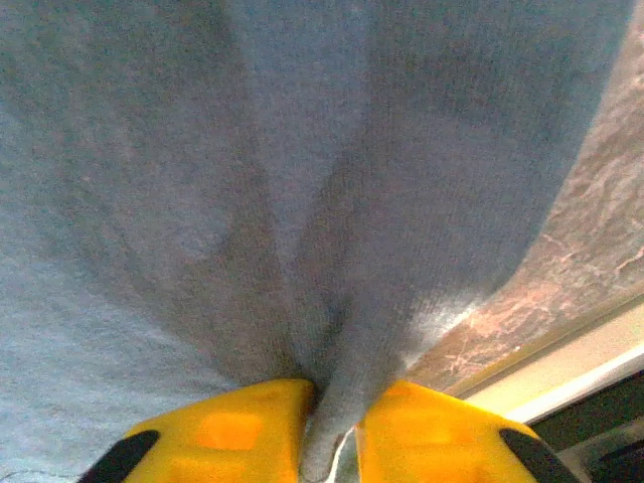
distance camera the point at (x=318, y=419) 8.3 cm from the camera.
What's the z-distance of the point at (x=169, y=452) from the camera? It's roughly 5.9 cm from the lens.
From the camera, how far is the point at (x=179, y=60)? That's 4.9 cm.
Please tell me the depth of the point at (x=410, y=400) as seen from the camera. 7.3 cm, roughly.
